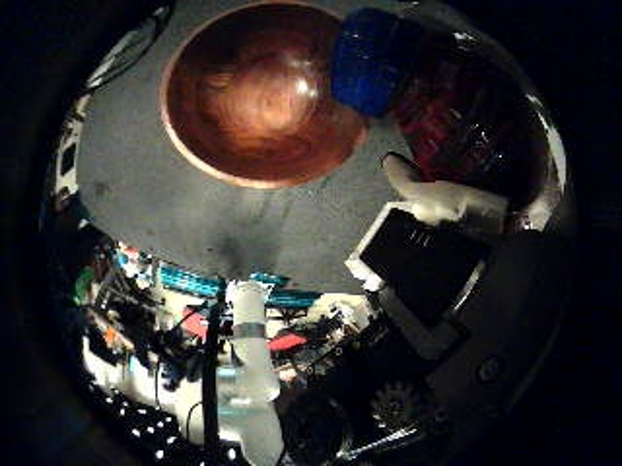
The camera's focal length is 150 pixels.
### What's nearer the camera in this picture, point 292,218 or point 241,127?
point 241,127

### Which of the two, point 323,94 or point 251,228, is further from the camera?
point 251,228

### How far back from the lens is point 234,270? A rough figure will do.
29 cm

